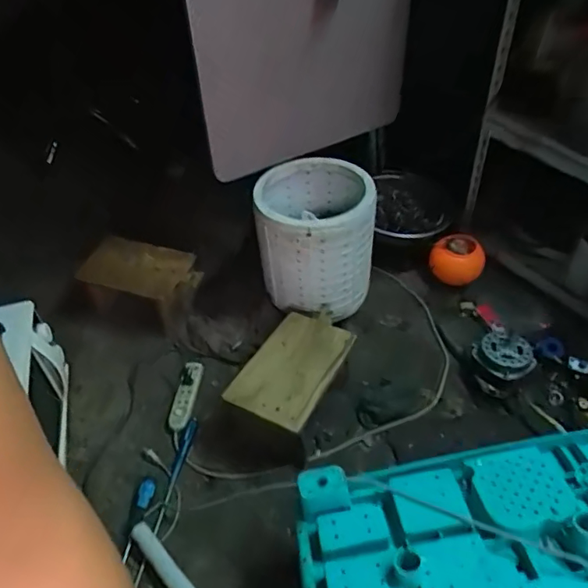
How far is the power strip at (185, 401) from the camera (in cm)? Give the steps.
Edge pixels: (195, 361), (175, 432)
Actual size ≈ 17.7 cm
Size in pixels = √((195 - 175)² + (432 - 361)²) = 74 px
Focal length ≈ 520 px
Depth = focal length × actual size / size in pixels = 520 × 17.7 / 74 = 124.4 cm
